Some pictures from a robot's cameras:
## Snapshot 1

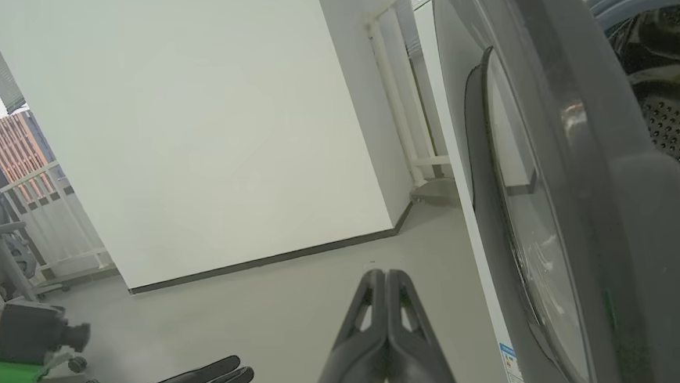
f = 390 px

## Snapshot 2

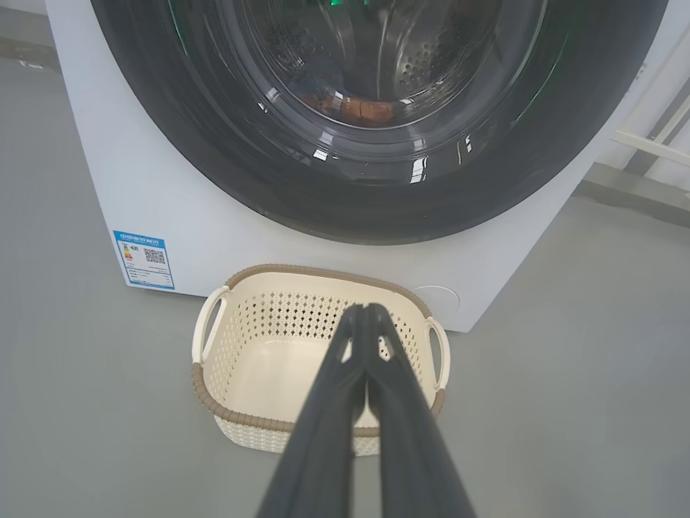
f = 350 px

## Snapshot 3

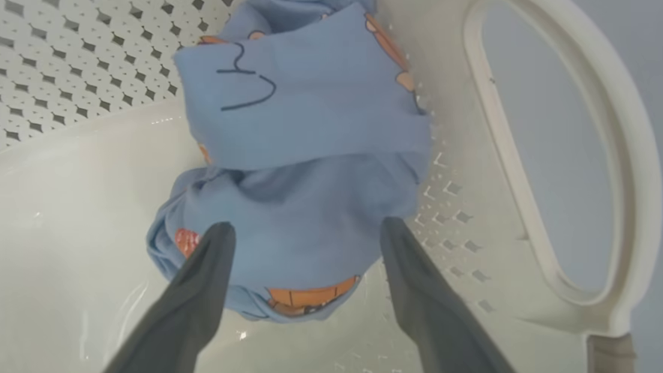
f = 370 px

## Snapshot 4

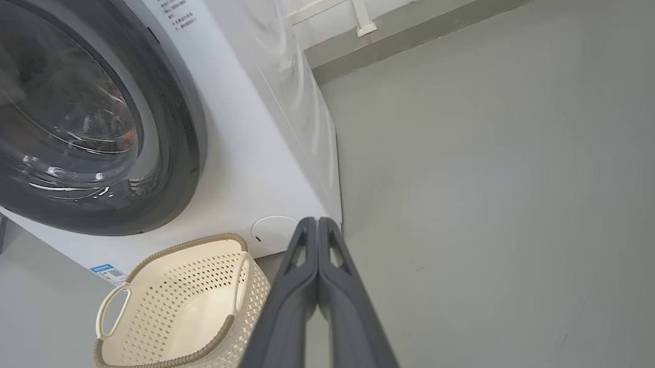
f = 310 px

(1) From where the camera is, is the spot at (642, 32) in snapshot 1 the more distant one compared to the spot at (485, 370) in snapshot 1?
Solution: no
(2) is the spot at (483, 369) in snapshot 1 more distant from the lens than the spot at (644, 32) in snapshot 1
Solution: yes
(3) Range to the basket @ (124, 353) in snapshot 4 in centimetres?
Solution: It's about 49.9 centimeters away.
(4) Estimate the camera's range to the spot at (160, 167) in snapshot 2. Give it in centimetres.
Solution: Looks like 40.6 centimeters.
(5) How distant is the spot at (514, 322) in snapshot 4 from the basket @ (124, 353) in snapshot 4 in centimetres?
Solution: Somewhere around 59.7 centimeters.
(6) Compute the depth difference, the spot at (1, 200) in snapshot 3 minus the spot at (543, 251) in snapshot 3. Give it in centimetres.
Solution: 7.0 centimeters behind.
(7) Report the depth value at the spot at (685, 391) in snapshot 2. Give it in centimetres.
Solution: Approximately 61.8 centimeters.
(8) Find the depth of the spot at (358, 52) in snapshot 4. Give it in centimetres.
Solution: Roughly 101.0 centimeters from the viewpoint.
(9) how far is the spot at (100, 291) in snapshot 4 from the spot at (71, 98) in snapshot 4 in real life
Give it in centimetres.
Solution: Around 59.5 centimeters, point to point.
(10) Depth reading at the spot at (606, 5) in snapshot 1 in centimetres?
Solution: Approximately 31.6 centimeters.
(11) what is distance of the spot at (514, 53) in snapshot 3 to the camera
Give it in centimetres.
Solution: 25.8 centimeters, roughly.
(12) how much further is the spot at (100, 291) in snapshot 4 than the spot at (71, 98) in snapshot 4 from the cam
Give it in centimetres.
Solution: Around 36.1 centimeters deeper.
